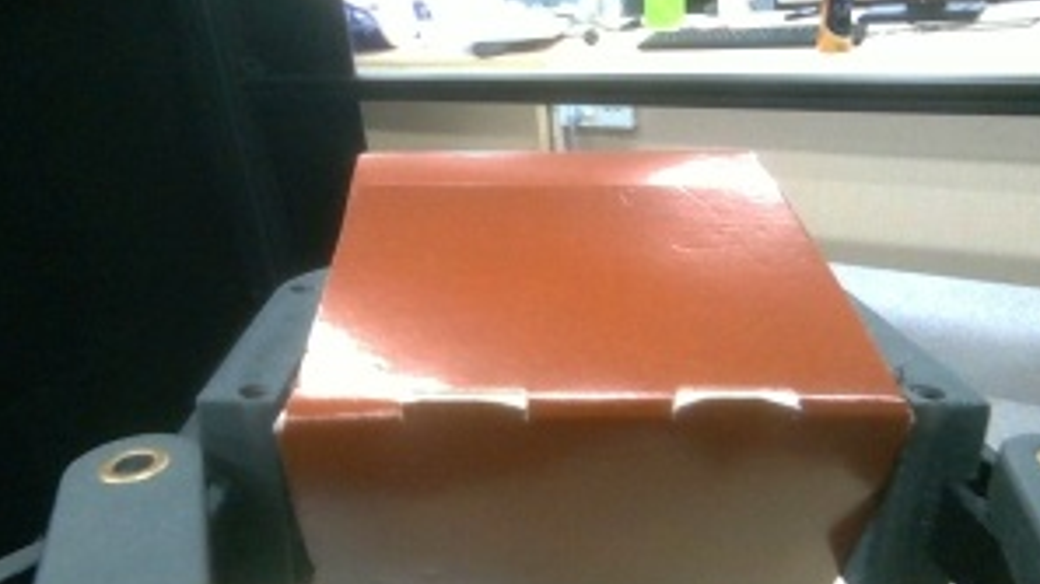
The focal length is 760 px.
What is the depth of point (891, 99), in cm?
91.3
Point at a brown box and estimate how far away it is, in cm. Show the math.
Pixel: (600, 417)
Endpoints: (285, 419), (908, 419)
Apparent span = 908 − 285 = 623 px
Real span ≈ 5.5 cm
Depth = focal length × real span / apparent span = 760 × 5.5 / 623 = 6.7 cm
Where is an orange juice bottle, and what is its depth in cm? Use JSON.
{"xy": [835, 8], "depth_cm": 131.1}
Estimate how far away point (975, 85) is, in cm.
86.4
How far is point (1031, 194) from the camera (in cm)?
127.7
